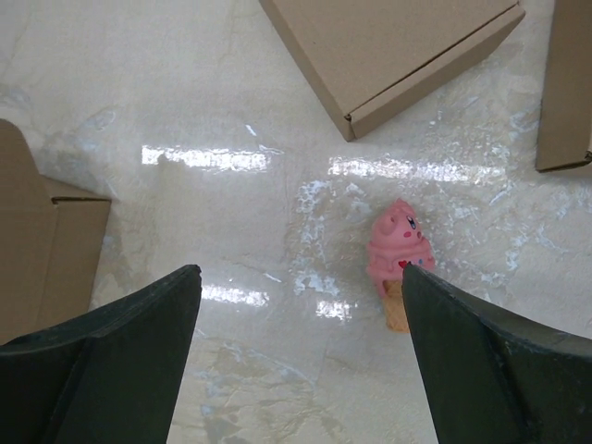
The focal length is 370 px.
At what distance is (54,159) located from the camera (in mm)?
273

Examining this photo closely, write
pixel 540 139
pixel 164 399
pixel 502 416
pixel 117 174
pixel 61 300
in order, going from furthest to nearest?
pixel 117 174 → pixel 61 300 → pixel 540 139 → pixel 164 399 → pixel 502 416

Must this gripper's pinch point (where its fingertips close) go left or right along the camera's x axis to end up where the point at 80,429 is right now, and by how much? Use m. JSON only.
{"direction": "left", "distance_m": 0.042}

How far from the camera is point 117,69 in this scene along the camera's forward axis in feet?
0.844

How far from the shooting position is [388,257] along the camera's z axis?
193mm

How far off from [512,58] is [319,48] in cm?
11.6

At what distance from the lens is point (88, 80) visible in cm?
26.3

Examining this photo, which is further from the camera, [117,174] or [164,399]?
[117,174]

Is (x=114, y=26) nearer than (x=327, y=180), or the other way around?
(x=327, y=180)

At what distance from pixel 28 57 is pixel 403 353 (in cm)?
34.5

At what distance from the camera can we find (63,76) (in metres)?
0.267

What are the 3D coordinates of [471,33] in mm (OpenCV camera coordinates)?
(77, -89, 165)

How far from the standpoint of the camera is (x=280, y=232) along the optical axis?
241mm

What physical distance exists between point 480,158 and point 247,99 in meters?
0.151

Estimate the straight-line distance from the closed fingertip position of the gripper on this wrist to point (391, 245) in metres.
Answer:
0.065

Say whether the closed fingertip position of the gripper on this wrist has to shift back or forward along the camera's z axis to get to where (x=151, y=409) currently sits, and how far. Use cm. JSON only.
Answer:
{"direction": "back", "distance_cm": 5.0}

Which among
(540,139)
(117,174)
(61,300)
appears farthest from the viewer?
(117,174)

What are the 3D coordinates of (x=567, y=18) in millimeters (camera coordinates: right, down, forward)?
(136, -108, 185)

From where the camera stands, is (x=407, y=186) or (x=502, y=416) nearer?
(x=502, y=416)

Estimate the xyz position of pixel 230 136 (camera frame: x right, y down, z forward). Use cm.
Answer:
(-4.9, -6.1, 24.4)

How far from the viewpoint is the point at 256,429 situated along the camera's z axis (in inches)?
10.02

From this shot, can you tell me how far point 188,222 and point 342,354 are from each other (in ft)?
0.454

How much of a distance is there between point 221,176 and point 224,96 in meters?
0.053

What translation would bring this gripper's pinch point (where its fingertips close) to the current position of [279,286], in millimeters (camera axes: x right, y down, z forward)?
(-14, 21, 95)

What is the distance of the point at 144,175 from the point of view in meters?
0.259

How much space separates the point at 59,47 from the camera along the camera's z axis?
26.6cm

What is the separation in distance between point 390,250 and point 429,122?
0.278 feet
